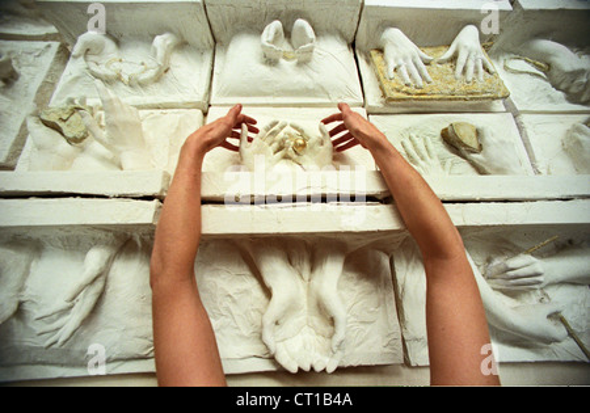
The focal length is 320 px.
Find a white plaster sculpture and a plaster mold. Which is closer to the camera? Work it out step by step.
White plaster sculpture: pixel (302, 303), depth: about 74.4 cm
Plaster mold: pixel (286, 144), depth: about 86.5 cm
Compare the depths: 74.4 < 86.5
Closer to the camera: white plaster sculpture
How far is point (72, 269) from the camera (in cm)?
75.7
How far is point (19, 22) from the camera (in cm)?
116.6
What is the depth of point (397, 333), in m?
0.773
